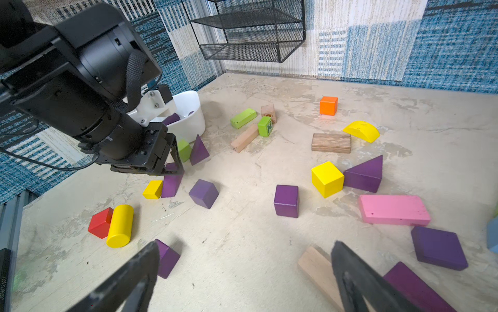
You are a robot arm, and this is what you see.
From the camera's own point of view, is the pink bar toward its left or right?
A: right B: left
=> A
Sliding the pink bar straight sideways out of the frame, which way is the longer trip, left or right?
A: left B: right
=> A
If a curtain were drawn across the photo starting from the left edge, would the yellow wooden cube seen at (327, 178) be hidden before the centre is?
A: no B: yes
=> A
